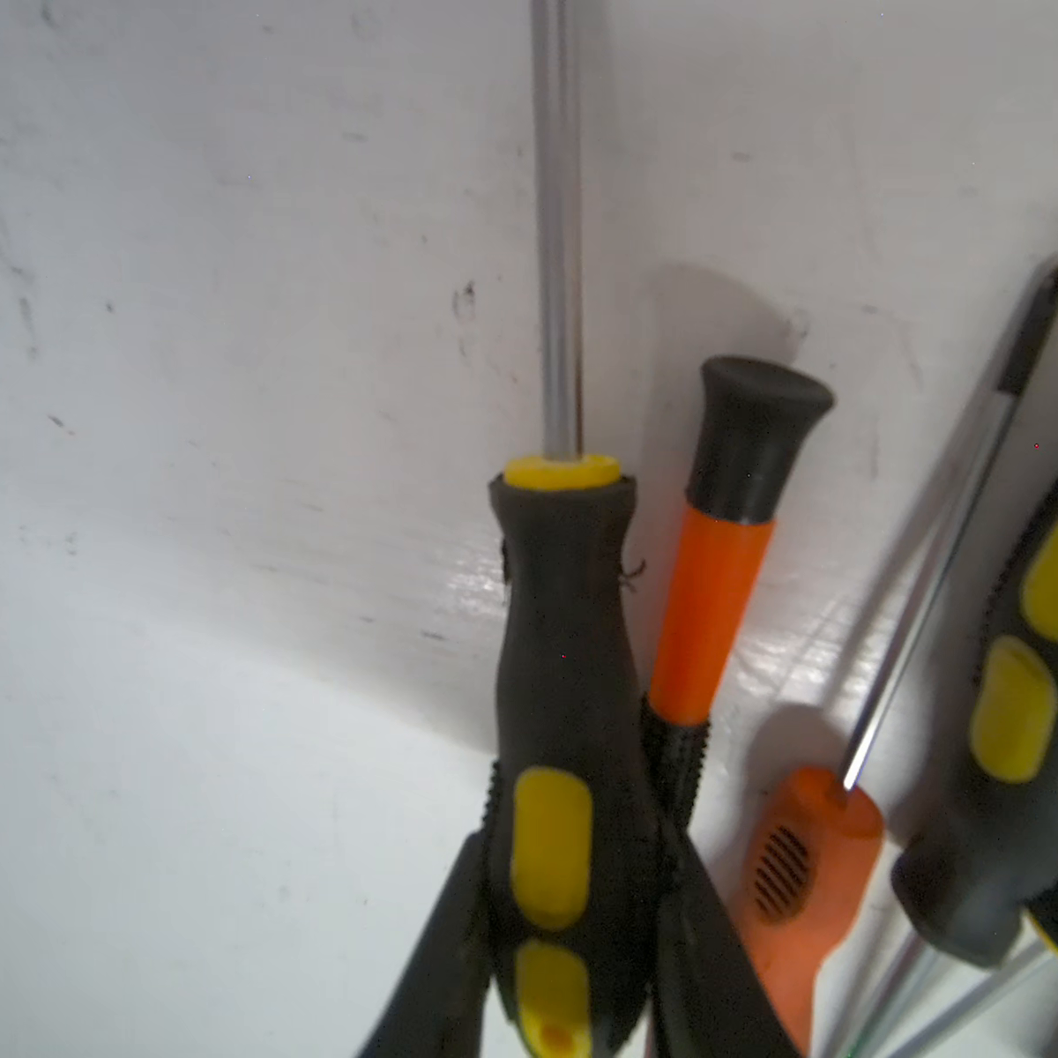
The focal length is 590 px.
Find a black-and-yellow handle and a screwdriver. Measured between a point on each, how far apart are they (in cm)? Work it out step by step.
Black-and-yellow handle: at (576, 821), depth ≈ 7.6 cm
Screwdriver: at (816, 843), depth ≈ 8.8 cm
Difference in the image plane ≈ 3.7 cm
Depth difference = 8.8 − 7.6 = 1.2 cm
Distance = √(difference in the image plane² + depth difference²) = √(3.7² + 1.2²) = 3.9 cm
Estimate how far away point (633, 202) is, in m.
0.073
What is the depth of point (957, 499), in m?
0.080
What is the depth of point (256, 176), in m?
0.078
